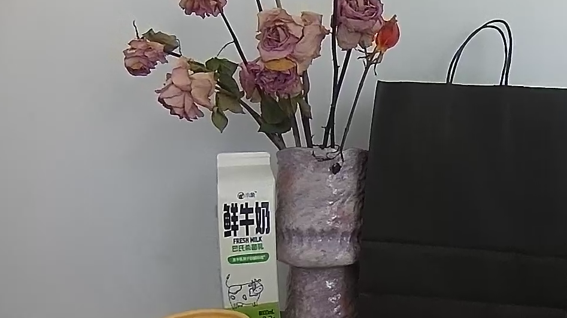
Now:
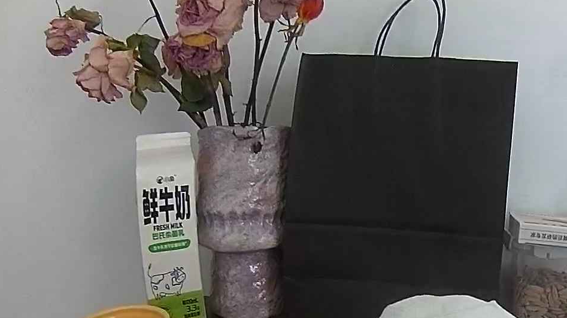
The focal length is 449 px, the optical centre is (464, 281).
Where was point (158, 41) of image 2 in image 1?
[236, 66]
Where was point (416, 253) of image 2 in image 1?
[488, 272]
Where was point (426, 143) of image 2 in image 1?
[498, 167]
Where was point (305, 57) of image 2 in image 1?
[380, 84]
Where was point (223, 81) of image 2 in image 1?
[302, 105]
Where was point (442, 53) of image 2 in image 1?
[510, 81]
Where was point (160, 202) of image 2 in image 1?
[240, 217]
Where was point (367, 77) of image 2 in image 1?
[440, 104]
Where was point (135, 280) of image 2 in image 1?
[209, 290]
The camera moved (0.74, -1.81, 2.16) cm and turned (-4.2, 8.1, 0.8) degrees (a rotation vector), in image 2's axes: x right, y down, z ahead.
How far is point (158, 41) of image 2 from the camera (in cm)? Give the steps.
Match in image 1: (236, 66)
Lens distortion: too large to triangulate
Depth by eye ≈ 39.9 cm
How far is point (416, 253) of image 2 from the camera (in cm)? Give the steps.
Match in image 1: (488, 272)
Lens distortion: small
Corrected for the turn = (488, 272) rotated by (4.2, -8.1, -0.8) degrees = (424, 239)
Disparity in y = 239 - 253 = -14 px
Pixels from centre = 239 - 281 = -42 px
Depth = (focal length · move down - pixels from centre · move ahead) / disparity = (449 · (-1.81) - (-42) · 2.16) / (-14) = (-812.69 - (-90.72)) / (-14) = -721.97 / (-14) = 51.6 cm
